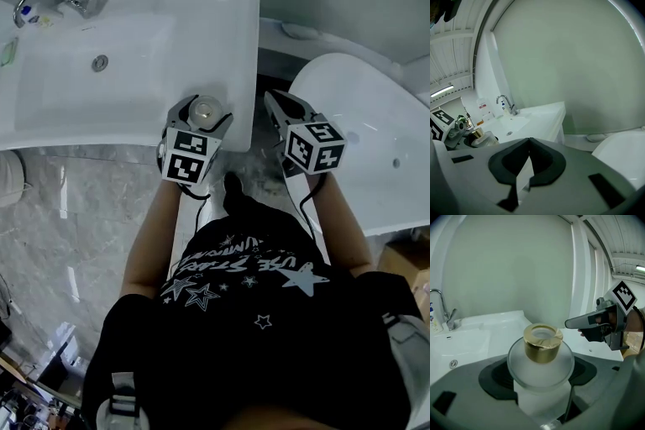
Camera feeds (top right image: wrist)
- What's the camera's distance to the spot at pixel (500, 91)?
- That's 31.8 inches.
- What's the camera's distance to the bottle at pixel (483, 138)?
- That's 4.9 inches.
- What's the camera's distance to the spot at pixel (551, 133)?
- That's 8.9 inches.
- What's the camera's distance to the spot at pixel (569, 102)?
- That's 20.3 inches.
